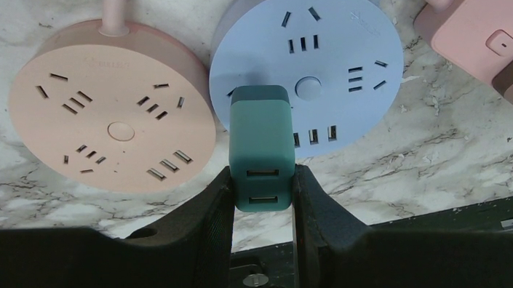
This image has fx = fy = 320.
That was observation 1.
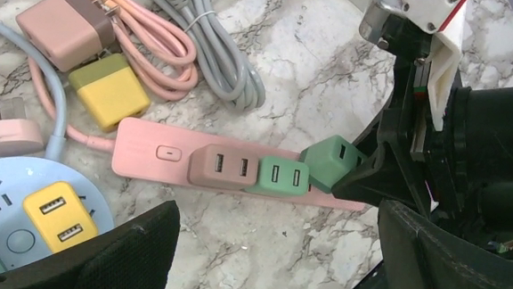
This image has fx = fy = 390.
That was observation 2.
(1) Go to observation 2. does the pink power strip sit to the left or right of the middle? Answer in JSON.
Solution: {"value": "left"}
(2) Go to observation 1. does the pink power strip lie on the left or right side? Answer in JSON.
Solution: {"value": "right"}
